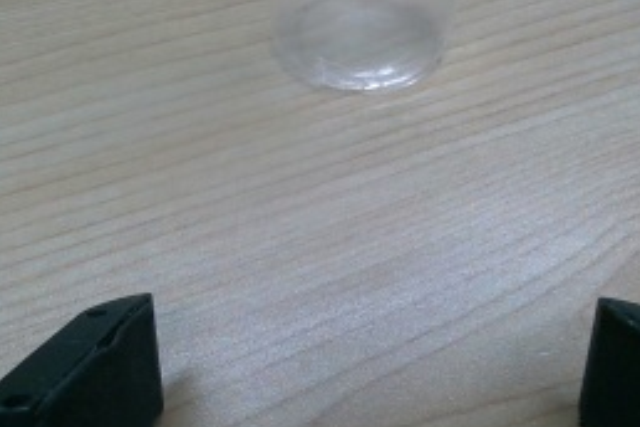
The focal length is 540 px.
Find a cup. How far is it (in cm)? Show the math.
Position in the image: (353, 43)
Edges: (274, 44), (445, 44)
Size in pixels = 445 - 274 = 171 px
Real size: about 4.8 cm
Depth = focal length * real size / size in pixels = 540 * 4.8 / 171 = 15.2 cm
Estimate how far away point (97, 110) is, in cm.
13.9
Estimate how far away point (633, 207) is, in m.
0.12
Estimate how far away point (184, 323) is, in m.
0.11
